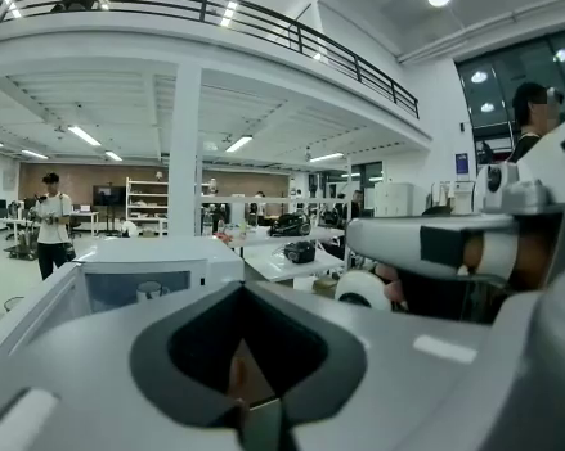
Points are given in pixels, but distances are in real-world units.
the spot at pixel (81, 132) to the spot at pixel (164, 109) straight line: 140 centimetres
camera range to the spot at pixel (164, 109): 221 centimetres
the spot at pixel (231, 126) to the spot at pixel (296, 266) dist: 265 centimetres
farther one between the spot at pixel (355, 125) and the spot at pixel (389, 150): The spot at pixel (389, 150)
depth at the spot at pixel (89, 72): 98 centimetres
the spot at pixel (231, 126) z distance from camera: 314 centimetres
